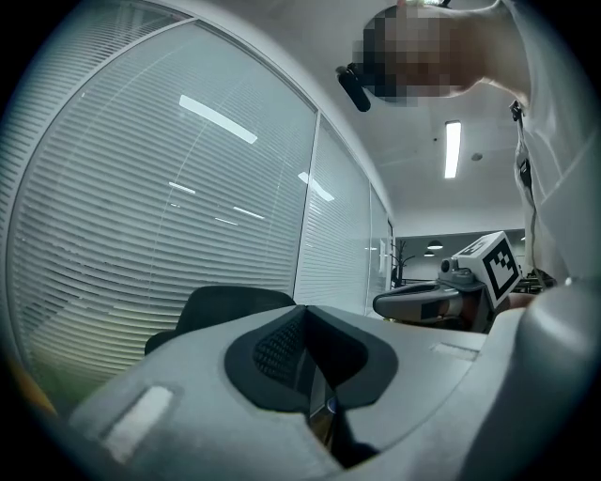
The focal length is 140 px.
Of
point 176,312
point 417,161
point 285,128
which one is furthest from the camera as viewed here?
point 417,161

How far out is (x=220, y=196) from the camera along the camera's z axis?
1.416ft

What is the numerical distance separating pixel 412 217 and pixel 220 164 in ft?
12.61

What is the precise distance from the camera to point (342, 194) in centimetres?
105.2

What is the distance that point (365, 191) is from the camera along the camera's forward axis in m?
1.52

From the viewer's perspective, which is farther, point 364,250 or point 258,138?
point 364,250

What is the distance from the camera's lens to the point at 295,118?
0.72 metres

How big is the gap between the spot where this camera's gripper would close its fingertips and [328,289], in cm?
80.3

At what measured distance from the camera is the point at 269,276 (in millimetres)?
566

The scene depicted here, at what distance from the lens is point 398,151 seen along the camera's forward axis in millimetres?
2140

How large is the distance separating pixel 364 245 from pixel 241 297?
1289mm

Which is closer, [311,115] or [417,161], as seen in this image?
[311,115]

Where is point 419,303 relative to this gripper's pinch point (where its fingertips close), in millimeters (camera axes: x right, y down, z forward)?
(121, 17, 10)

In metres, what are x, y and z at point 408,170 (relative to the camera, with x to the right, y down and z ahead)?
(2.244, -1.445, 2.389)

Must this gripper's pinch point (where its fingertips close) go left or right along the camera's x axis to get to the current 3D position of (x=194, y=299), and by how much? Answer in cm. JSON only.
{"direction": "left", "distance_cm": 26.1}

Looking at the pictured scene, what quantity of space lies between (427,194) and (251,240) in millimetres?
4050

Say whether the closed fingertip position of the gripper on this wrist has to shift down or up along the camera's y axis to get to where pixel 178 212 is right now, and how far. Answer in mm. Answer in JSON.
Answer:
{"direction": "up", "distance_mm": 131}

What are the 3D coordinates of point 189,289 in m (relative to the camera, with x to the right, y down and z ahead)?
(-0.335, 0.152, 0.348)

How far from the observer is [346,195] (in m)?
1.10

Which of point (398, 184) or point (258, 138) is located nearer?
point (258, 138)

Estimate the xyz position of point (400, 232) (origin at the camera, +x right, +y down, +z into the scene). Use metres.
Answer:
(2.392, -0.163, 3.002)

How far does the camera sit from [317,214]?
31.66 inches

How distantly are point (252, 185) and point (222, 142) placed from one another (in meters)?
0.20

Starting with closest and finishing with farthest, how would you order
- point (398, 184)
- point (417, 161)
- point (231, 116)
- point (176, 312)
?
point (176, 312) → point (231, 116) → point (417, 161) → point (398, 184)

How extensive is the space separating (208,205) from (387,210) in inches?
114.31

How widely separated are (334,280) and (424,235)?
10.180 feet

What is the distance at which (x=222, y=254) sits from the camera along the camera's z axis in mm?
433
